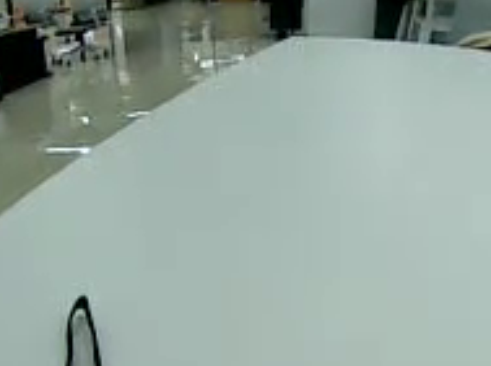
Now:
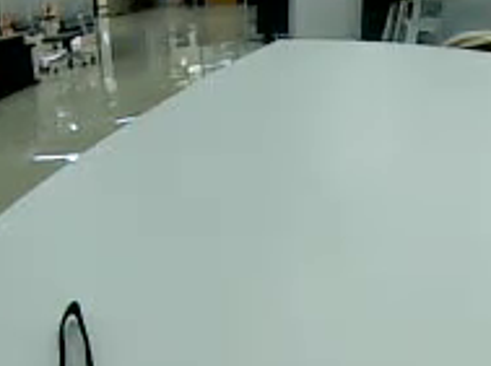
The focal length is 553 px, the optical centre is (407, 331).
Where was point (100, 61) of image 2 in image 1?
[113, 54]
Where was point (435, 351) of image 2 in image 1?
[443, 353]
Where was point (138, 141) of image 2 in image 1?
[150, 137]
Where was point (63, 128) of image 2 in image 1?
[75, 121]
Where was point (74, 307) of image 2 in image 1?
[82, 301]
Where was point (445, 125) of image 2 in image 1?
[457, 126]
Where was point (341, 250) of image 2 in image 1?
[351, 250]
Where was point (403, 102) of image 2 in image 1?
[416, 102]
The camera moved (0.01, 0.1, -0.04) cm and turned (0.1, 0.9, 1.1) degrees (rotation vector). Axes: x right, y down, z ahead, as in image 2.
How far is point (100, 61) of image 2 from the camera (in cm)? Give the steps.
In image 1: (113, 54)
Lens distortion: too large to triangulate
Depth ≈ 405.0 cm
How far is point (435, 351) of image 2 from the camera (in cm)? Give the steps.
In image 1: (443, 353)
Lens distortion: small
With the camera's turn undone = (443, 353) rotated by (-0.1, -0.9, -1.1) degrees = (435, 353)
Disparity in y = 353 − 351 = 2 px, too small to triangulate
Depth ≈ 23.7 cm
